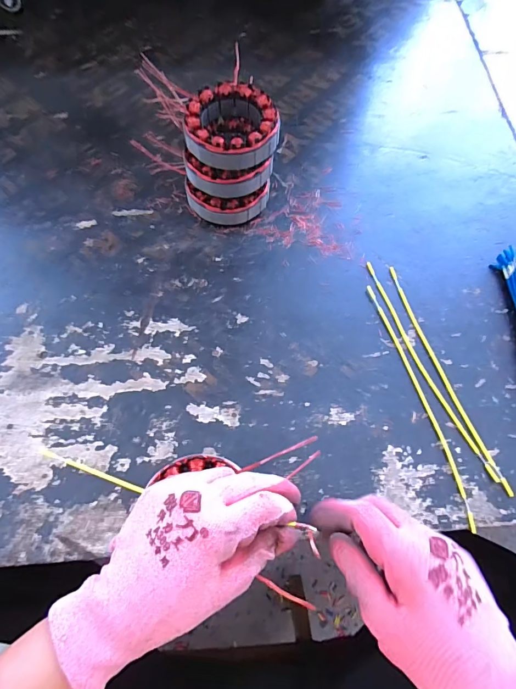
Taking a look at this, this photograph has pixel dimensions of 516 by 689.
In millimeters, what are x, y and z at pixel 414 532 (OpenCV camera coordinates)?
(97, 116, 240)

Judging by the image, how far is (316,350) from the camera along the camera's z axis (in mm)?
367

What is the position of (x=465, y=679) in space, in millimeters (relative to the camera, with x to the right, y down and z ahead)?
(104, 168, 195)

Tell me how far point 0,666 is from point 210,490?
0.143 meters

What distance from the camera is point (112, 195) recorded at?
0.430 m

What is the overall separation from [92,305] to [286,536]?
269 mm

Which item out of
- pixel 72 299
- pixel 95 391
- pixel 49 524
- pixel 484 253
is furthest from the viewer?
pixel 484 253

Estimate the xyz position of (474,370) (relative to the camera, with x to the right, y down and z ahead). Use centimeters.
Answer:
(20.2, 2.4, 36.3)

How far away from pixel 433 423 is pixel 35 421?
340 mm

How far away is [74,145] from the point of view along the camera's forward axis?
0.450 metres

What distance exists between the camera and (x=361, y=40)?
1.810 feet

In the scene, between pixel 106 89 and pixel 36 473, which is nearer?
pixel 36 473

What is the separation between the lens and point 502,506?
1.036 ft

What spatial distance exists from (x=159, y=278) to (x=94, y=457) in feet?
0.578

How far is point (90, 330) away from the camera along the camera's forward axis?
1.194ft

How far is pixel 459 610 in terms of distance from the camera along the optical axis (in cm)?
20.9

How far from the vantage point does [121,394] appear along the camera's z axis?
0.340 metres

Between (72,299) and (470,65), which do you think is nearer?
(72,299)

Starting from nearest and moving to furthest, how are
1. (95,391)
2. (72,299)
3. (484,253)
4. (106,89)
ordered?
(95,391) < (72,299) < (484,253) < (106,89)

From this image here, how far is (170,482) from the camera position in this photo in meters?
0.256

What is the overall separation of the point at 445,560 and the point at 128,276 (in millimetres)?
347

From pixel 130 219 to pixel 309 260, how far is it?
7.77 inches
